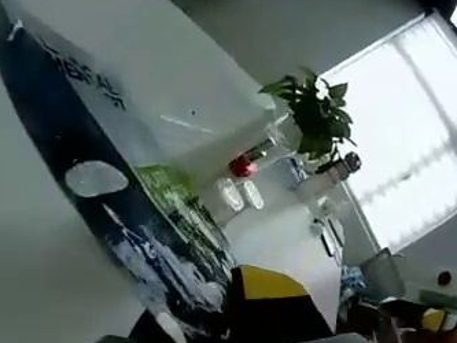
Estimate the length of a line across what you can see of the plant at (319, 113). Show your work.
Physical span ≈ 32.0 cm
Edge pixels: (296, 77), (338, 143)
Apparent span = √((338 - 296)² + (143 - 77)²) = 78 px
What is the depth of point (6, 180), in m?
0.161
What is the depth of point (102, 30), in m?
0.406
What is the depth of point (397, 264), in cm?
206.0
